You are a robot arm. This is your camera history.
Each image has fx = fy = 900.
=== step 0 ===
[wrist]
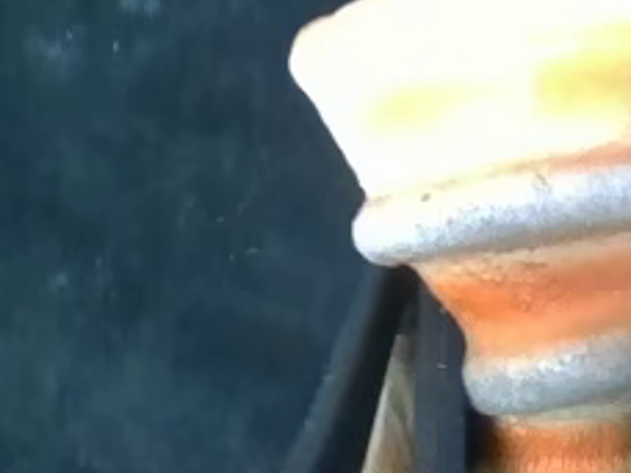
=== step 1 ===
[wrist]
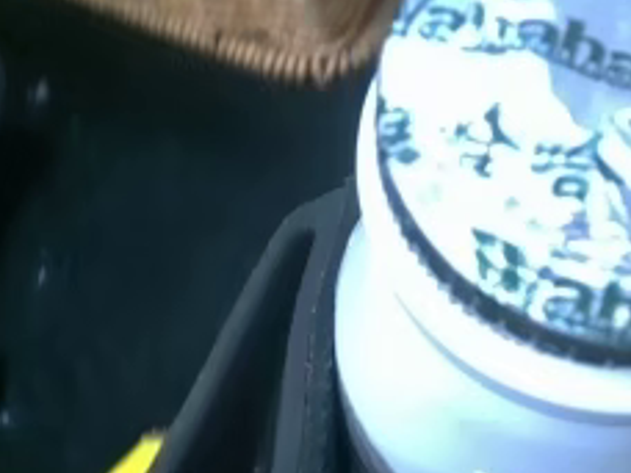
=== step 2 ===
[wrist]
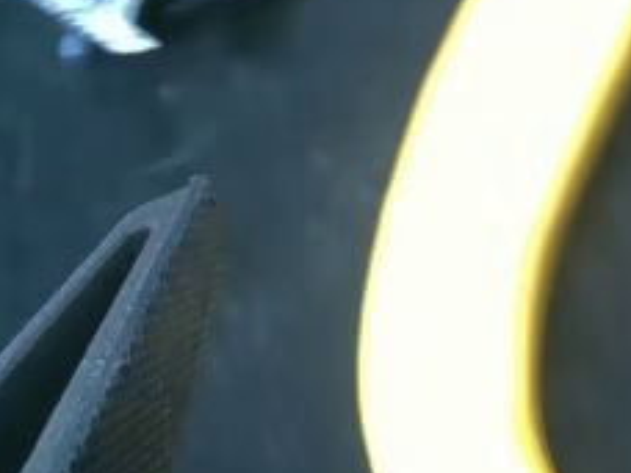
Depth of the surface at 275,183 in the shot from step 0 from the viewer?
It's 11.6 cm away.
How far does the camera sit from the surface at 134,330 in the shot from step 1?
The depth is 23.0 cm.
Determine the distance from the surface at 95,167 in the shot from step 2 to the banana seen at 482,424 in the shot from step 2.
Looks like 11.1 cm.
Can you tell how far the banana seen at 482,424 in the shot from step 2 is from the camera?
Somewhere near 16.3 cm.
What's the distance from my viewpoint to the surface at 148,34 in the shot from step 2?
It's about 20.8 cm away.
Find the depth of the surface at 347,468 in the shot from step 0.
8.5 cm, roughly.
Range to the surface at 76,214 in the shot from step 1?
24.4 cm from the camera.
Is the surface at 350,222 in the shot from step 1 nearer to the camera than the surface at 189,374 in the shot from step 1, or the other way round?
The surface at 350,222 in the shot from step 1 is in front.
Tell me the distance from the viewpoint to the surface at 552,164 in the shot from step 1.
5.9 cm from the camera.
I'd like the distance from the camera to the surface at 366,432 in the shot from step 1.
Looks like 9.0 cm.
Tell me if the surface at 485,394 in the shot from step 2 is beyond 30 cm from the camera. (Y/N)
N
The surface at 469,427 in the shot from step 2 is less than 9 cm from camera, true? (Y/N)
N
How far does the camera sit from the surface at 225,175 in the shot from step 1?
Estimated at 23.9 cm.
